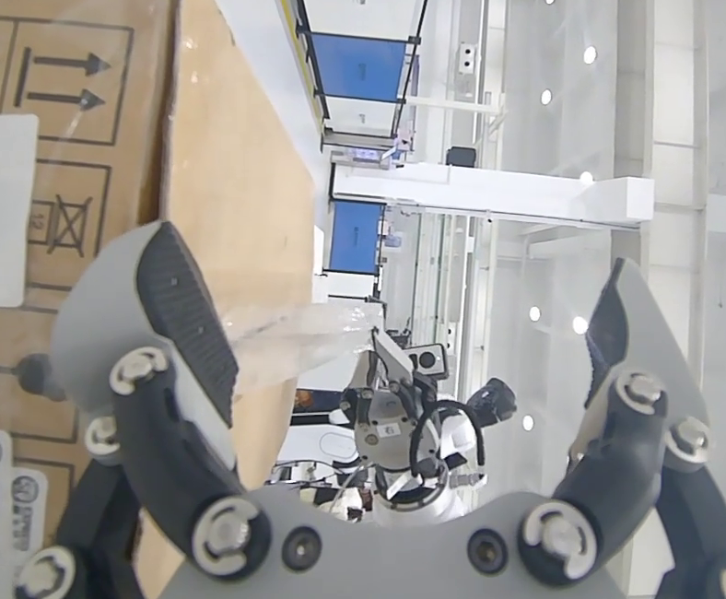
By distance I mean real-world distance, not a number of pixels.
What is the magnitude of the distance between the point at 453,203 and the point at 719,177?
117.91 inches

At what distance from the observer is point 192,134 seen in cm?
12.8

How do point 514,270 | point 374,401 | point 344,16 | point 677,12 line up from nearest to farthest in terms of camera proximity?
point 374,401, point 344,16, point 677,12, point 514,270

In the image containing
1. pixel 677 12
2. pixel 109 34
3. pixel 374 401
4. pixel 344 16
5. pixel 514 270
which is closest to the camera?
pixel 109 34

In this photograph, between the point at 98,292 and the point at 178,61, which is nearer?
the point at 98,292

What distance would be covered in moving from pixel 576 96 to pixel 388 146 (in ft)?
8.62

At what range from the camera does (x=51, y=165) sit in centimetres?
11.3

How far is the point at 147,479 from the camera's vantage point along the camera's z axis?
0.247 feet

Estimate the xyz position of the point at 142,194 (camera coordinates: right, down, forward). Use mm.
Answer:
(-57, -27, 114)

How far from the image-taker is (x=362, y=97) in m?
4.87

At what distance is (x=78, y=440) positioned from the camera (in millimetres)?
119

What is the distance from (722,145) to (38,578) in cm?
610.9

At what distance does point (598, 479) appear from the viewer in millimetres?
69

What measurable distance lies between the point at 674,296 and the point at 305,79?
4.88 m

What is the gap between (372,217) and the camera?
6.28 metres

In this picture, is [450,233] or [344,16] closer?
[344,16]

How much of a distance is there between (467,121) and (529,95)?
1053 millimetres

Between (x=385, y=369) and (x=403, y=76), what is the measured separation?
180.79 inches

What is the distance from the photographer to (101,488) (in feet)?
0.28

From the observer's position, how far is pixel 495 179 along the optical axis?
17.230ft

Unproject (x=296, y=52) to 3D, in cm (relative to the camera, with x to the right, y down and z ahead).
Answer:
(-62.4, -226.3, 380.6)

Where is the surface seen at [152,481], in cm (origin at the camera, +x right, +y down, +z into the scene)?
(-3.3, 2.9, 7.5)

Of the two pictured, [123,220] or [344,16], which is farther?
[344,16]
